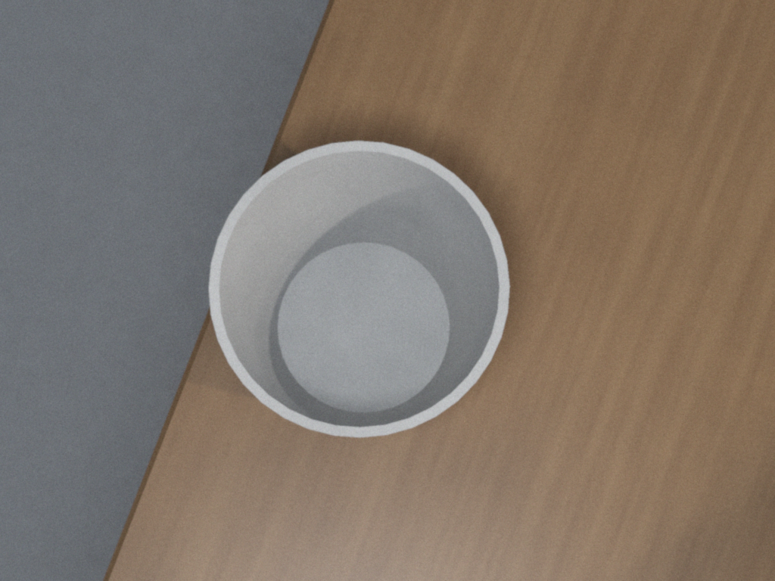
1. Where along the depth axis is the cup at (359, 289), counting from the camera, in metres?
0.804 meters
2. From the camera, how far is the surface at (31, 515), in metres?
1.639 meters
3. I want the one farther from the camera, the surface at (265, 141) or the surface at (544, 68).
The surface at (265, 141)
4. In the actual world, the surface at (544, 68) is how far from the cup at (359, 289), in metres?
0.098 meters
5. I want to know how far the surface at (275, 270) is from the camera. Use metres.
0.784 meters
6. Guess how far the surface at (393, 210) is from the lens. Use metres.
0.775 meters
7. Can you tell if the surface at (335, 97) is more than 0.4 meters away from the camera?
Yes
